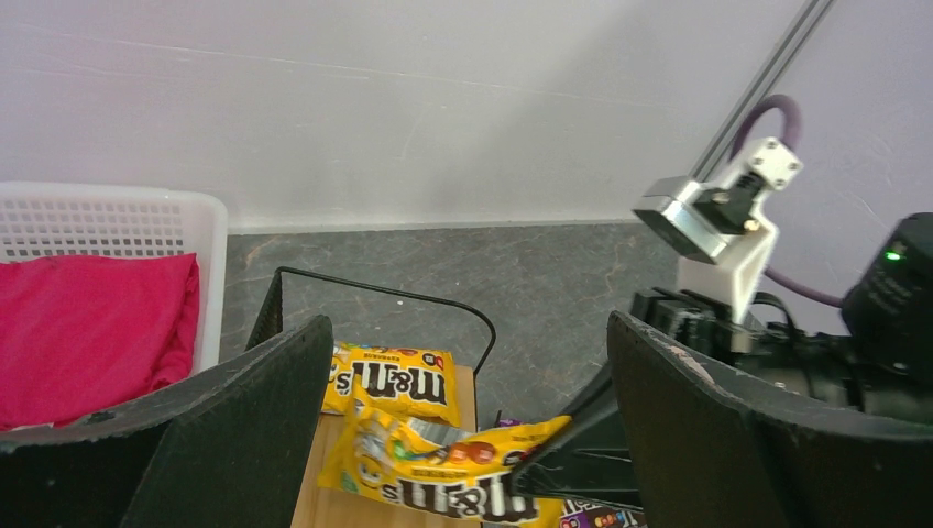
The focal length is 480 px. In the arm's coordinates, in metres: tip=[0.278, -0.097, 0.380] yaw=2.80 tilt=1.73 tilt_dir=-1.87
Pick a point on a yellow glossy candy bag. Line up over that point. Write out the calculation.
Yellow glossy candy bag: pixel (423, 466)
Going straight down, the gripper lands at: (400, 505)
Offset right in the image ~ 0.006 m
Offset up in the image ~ 0.012 m
Image right, in the arm's axes = (cos(yaw), sin(yaw)) = (cos(2.80), sin(2.80)) = (-0.942, 0.335)
Image up, in the arm's axes = (-sin(yaw), cos(yaw)) = (-0.335, -0.942)
Move = offset right * image right + offset up * image up = 0.006 * (-0.942, 0.335) + 0.012 * (-0.335, -0.942) = (-0.010, -0.009) m
New position = tip + move = (0.278, -0.097) + (-0.010, -0.009) = (0.268, -0.106) m
Distance to move = sqrt((-0.010)**2 + (-0.009)**2) = 0.013 m
Lined up already (within 0.02 m)? 0.013 < 0.02, so yes
